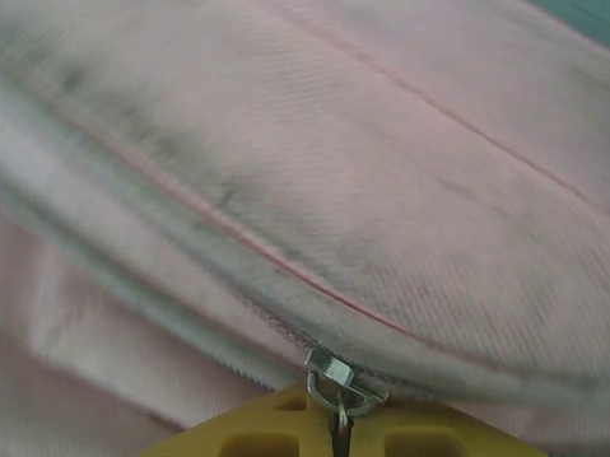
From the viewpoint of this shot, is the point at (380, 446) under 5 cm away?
no
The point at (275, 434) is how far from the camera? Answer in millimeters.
72 mm
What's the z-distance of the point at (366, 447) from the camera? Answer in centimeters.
6.7 cm
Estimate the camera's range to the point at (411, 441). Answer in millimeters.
71 mm
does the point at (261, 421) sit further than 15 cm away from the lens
no
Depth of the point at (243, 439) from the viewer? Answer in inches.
2.8 in
